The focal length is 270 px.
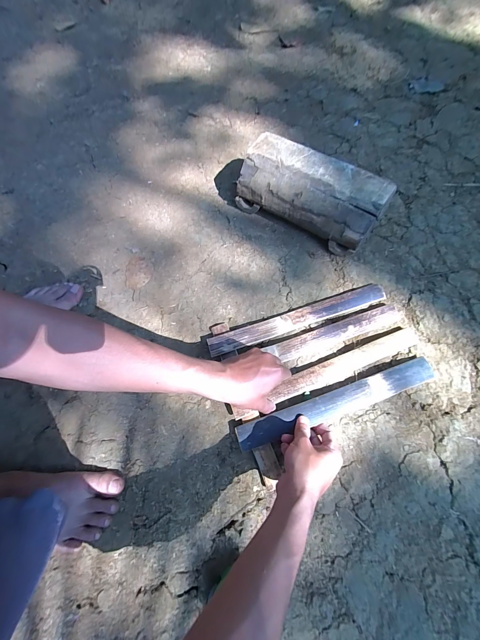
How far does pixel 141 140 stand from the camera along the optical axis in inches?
29.49

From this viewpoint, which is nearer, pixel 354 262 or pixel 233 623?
pixel 233 623

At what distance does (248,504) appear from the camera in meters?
0.430

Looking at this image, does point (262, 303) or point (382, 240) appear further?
point (382, 240)

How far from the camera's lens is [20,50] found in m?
1.026

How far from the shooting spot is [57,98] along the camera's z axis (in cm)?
87.1

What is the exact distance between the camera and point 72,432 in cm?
46.0

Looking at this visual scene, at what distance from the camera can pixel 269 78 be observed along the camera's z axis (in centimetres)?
80.8

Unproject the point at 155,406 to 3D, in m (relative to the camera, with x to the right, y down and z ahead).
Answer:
(-0.149, 0.153, 0.475)

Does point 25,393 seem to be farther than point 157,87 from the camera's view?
No

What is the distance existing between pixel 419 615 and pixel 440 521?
122 mm

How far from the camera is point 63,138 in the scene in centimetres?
78.0

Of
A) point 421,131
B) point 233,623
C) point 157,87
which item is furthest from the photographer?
point 157,87

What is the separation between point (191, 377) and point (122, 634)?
390 millimetres

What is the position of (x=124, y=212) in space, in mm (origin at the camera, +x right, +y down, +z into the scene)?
(-281, -261, 655)

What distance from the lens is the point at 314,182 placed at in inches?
20.05

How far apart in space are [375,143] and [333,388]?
0.637 m

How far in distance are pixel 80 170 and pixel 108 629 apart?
93.2 cm

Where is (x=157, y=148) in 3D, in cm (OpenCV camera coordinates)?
(-22.5, -46.7, 73.7)

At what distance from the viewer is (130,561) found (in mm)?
404

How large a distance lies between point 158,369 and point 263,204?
0.429 meters

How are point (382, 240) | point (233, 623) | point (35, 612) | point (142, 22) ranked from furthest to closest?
1. point (142, 22)
2. point (382, 240)
3. point (35, 612)
4. point (233, 623)

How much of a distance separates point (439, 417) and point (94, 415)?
23.23 inches
